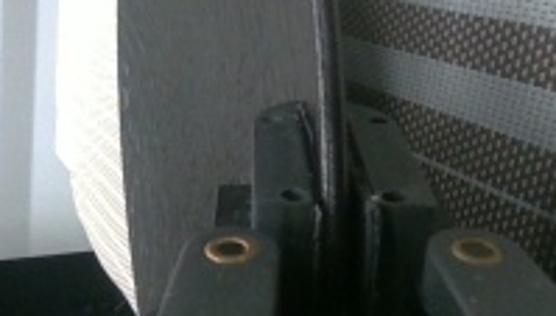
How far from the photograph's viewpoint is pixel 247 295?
0.213 ft

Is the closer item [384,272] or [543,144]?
[384,272]

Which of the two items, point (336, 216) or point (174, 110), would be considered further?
point (174, 110)

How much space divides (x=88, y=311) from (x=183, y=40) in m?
1.19

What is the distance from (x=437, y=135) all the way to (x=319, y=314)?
74 millimetres

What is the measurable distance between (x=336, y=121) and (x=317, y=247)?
1.7 cm

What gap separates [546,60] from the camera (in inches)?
4.65

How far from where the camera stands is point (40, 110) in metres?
1.35

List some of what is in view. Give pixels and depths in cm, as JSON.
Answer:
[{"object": "plate", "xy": [216, 37], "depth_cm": 16.0}]

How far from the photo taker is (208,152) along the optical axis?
17.4 centimetres

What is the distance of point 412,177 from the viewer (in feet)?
0.27

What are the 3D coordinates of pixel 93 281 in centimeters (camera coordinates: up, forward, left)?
(-25.6, 127.5, 38.8)

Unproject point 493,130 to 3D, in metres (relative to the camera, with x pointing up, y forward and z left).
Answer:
(0.006, 0.129, -0.045)

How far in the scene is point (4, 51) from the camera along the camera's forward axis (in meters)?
1.28

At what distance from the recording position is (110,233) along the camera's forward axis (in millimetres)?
338

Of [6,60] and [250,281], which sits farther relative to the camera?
[6,60]

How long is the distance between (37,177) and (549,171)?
4.656 feet

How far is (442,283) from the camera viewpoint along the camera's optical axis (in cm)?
6.7
